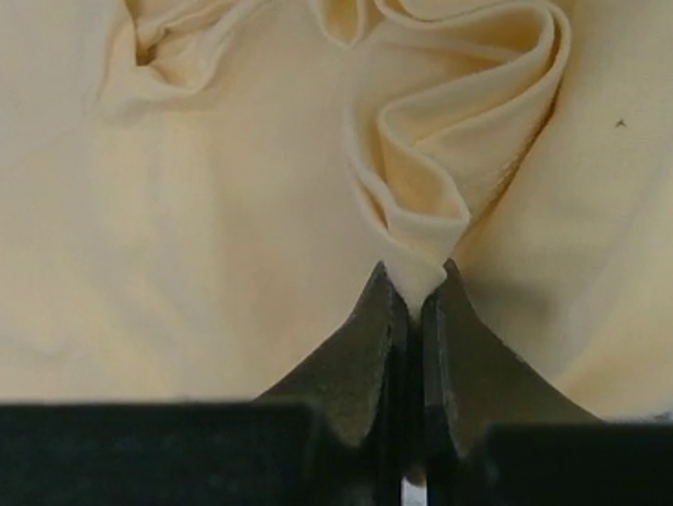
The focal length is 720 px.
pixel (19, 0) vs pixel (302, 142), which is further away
pixel (19, 0)

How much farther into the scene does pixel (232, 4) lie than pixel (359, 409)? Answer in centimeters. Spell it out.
eighteen centimetres

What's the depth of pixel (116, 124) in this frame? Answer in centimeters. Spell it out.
thirty-one centimetres

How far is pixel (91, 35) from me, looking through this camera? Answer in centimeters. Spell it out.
thirty centimetres

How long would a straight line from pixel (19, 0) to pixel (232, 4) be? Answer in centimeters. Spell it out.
twelve centimetres

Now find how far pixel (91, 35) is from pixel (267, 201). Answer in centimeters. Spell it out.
ten centimetres

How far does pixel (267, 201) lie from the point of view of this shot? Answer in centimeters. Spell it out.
twenty-eight centimetres

